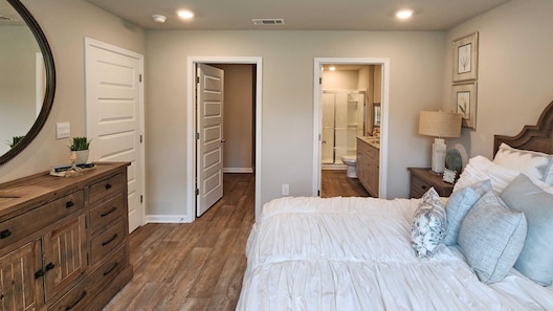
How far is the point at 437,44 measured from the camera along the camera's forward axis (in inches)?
161

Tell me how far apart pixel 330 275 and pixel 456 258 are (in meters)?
0.66

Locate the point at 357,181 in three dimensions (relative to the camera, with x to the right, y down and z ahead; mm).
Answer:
(1604, 515, 6811)

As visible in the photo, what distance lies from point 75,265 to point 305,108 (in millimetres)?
2896

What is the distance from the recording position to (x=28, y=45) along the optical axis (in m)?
2.45

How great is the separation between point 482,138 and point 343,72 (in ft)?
17.7

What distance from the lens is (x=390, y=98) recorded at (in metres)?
4.18

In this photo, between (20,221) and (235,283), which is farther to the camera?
(235,283)

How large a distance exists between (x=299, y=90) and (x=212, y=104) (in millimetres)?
1340

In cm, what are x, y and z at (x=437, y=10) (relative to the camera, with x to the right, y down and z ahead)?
(152, -137, 324)

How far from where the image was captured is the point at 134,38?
3951 millimetres

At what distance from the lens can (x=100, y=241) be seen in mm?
2496

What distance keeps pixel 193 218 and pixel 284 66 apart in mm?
2206

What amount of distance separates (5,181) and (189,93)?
229 cm

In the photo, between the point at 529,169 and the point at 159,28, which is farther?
the point at 159,28

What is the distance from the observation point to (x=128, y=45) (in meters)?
3.83

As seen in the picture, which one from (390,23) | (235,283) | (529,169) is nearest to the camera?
(529,169)

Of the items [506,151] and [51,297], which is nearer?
[51,297]

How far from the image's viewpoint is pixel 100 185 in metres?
2.48

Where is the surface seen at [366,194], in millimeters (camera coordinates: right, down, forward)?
(1508, 650, 5803)

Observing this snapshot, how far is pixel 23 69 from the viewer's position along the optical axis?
2402 mm

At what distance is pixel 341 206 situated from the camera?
98.8 inches

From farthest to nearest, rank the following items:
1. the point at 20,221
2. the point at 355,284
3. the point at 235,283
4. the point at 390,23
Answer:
the point at 390,23 > the point at 235,283 > the point at 20,221 > the point at 355,284
